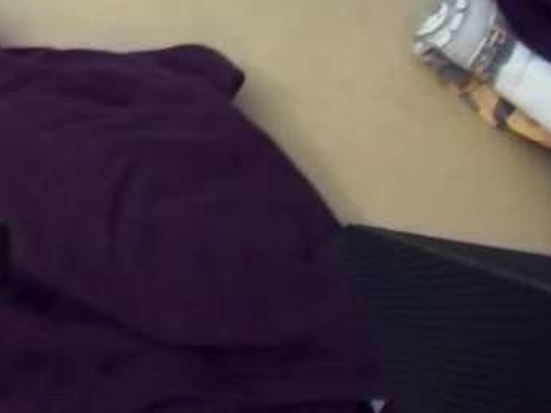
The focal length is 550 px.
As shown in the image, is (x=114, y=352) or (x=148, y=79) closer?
(x=114, y=352)

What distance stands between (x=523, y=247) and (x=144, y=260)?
0.234m

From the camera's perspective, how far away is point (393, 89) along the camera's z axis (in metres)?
0.356

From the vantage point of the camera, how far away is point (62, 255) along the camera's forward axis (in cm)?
22.0

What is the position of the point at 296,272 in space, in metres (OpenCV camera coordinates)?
(0.010, 0.030, 0.241)

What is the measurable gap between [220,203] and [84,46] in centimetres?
16.9

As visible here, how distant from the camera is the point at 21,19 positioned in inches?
13.15

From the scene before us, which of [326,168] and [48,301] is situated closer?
[48,301]

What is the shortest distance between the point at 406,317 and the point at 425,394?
0.014 metres

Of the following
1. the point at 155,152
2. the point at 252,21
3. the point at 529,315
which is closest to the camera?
the point at 529,315

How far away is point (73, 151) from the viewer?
0.775ft

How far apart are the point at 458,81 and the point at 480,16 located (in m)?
0.049

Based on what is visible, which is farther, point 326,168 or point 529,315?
point 326,168

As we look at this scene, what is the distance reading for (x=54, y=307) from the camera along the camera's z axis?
216 mm

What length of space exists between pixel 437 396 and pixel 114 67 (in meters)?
0.248

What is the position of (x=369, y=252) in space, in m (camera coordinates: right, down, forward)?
(0.018, 0.009, 0.105)

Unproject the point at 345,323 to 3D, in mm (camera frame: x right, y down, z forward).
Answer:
(32, 53, 238)

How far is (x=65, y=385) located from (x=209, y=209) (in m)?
0.100

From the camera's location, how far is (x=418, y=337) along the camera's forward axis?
0.089 metres

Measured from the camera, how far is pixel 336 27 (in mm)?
371

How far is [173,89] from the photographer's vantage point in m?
0.269

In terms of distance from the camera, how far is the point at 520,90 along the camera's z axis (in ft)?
0.997

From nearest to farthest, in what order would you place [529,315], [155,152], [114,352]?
[529,315], [114,352], [155,152]
